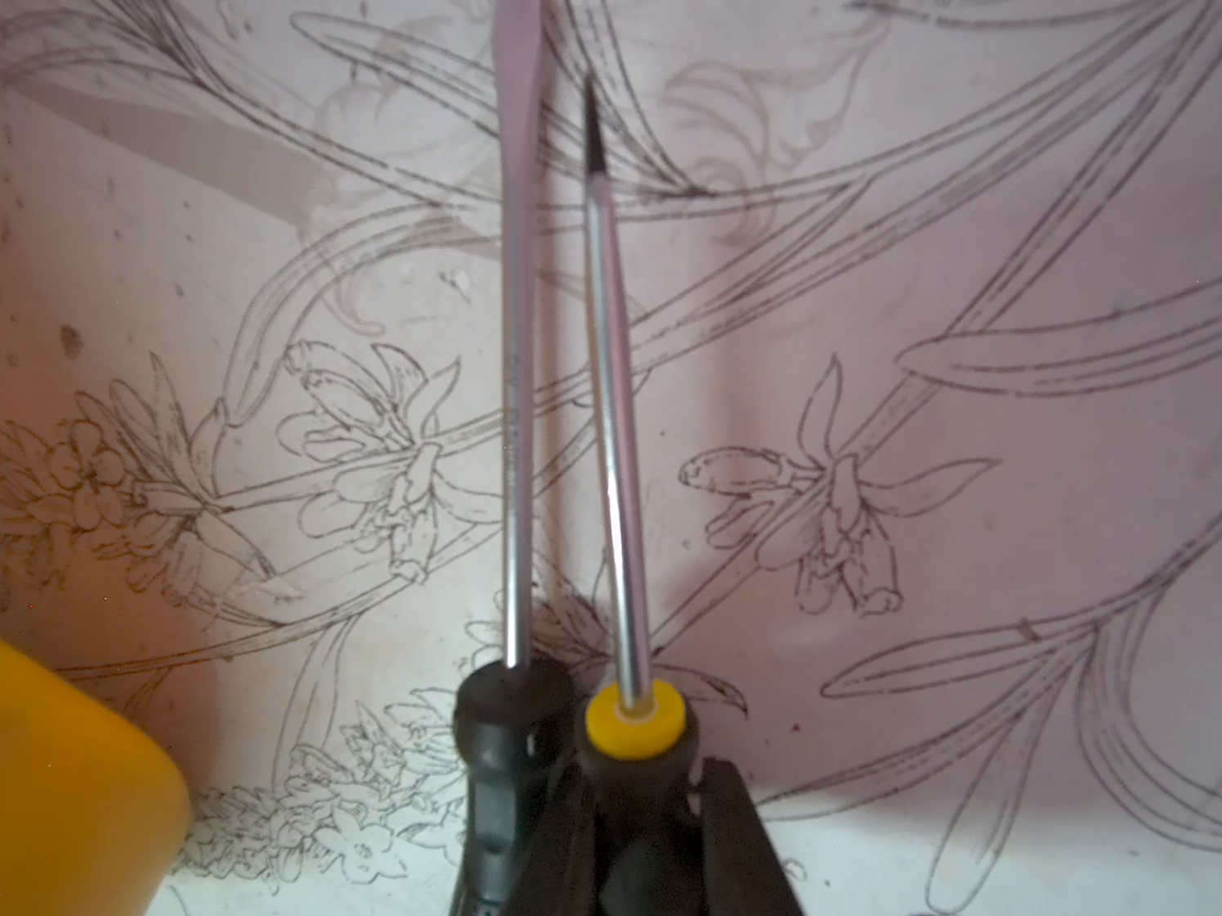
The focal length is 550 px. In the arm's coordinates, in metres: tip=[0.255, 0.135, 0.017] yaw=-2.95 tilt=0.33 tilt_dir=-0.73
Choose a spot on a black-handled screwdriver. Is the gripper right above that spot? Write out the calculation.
Black-handled screwdriver: pixel (512, 426)
Going straight down, the gripper lands at: (663, 753)
Error right in the picture ≈ -0.026 m
Error up in the picture ≈ 0.059 m
Picture right, in the arm's axes = (cos(yaw), sin(yaw)) = (cos(-2.95), sin(-2.95)) = (-0.982, -0.190)
Picture up, in the arm's axes = (-sin(yaw), cos(yaw)) = (0.190, -0.982)
Move = error right × picture right + error up × picture up = -0.026 × (-0.982, -0.190) + 0.059 × (0.190, -0.982) = (0.037, -0.053) m
Goal = tip + move = (0.255, 0.135) + (0.037, -0.053) = (0.292, 0.082) m
Length of the move = √(0.037² + (-0.053)²) = 0.065 m
Lined up (within 0.02 m)? 0.065 ≥ 0.02, so no
